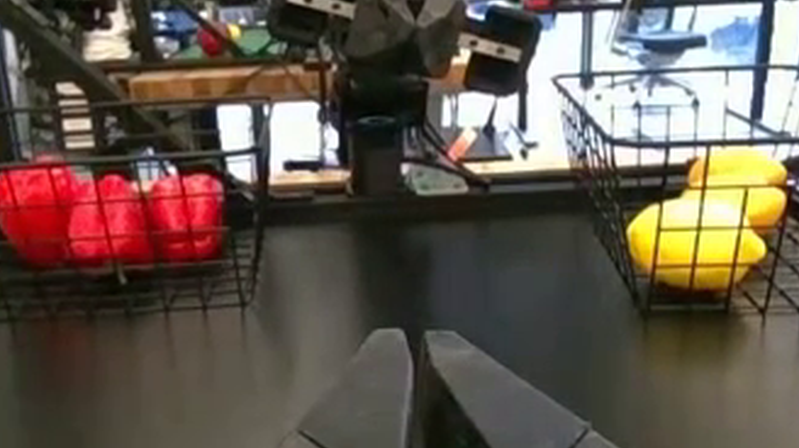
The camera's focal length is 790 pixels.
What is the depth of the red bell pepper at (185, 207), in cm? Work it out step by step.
Physical size ~ 7.4 cm
Opposite edges: (184, 176), (188, 259)
Size in the image = sqrt((188 - 184)**2 + (259 - 176)**2) = 83 px
Distance = focal length * physical size / size in the image = 790 * 7.4 / 83 = 70.4 cm
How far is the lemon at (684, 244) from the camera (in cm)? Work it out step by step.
Physical size ~ 8.9 cm
Opposite edges: (629, 244), (763, 244)
Size in the image = 763 - 629 = 134 px
Distance = focal length * physical size / size in the image = 790 * 8.9 / 134 = 52.5 cm
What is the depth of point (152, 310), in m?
0.575
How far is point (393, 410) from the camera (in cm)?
8.0
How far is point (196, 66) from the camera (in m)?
1.871
